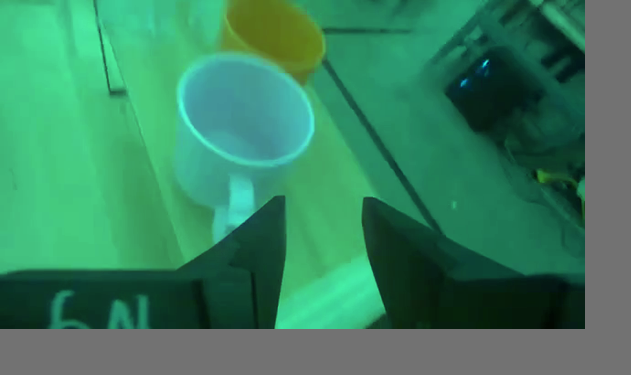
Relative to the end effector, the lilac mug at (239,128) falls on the left.
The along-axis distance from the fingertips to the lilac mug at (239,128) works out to 13.7 cm.
